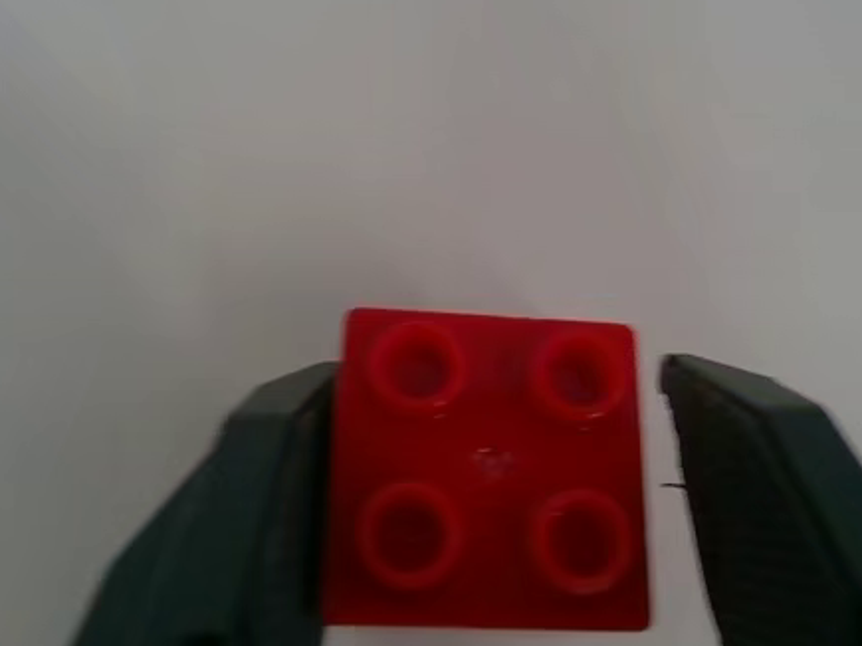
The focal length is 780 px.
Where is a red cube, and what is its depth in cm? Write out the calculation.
Pixel: (490, 468)
Edges: (331, 466), (642, 474)
Apparent span = √((642 − 331)² + (474 − 466)²) = 311 px
Real span ≈ 3.3 cm
Depth = focal length × real span / apparent span = 780 × 3.3 / 311 = 8.3 cm
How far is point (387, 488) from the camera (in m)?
0.079
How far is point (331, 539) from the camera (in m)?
0.080
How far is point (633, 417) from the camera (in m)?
0.085
